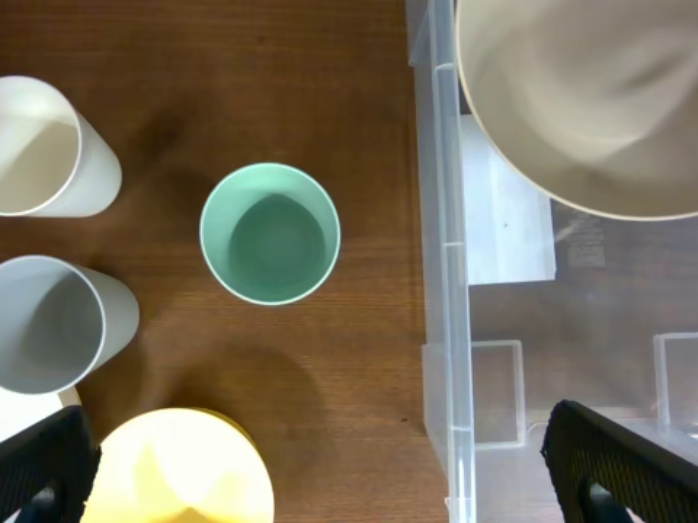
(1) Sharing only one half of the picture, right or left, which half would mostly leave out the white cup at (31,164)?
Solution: right
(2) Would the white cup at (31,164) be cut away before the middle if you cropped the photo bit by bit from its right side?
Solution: no
